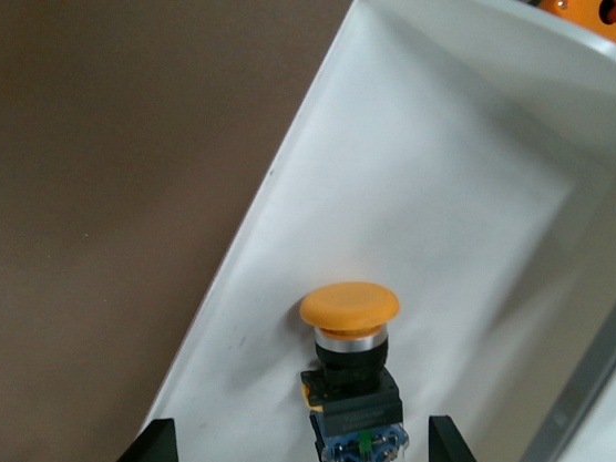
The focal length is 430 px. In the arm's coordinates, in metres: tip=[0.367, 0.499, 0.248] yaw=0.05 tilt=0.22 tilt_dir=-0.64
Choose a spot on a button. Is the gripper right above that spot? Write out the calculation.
Button: pixel (350, 377)
Spot straight below the gripper: (293, 379)
Offset right in the image ≈ 0.021 m
Offset up in the image ≈ 0.015 m
Image right, in the arm's axes = (cos(yaw), sin(yaw)) = (cos(0.05), sin(0.05)) = (0.999, 0.050)
Image up, in the arm's axes = (-sin(yaw), cos(yaw)) = (-0.050, 0.999)
Move = offset right * image right + offset up * image up = 0.021 * (0.999, 0.050) + 0.015 * (-0.050, 0.999) = (0.020, 0.016) m
New position = tip + move = (0.367, 0.499) + (0.020, 0.016) = (0.387, 0.515) m
Length of the move = sqrt(0.020^2 + 0.016^2) = 0.026 m
Lined up (within 0.02 m)? 0.026 >= 0.02, so no
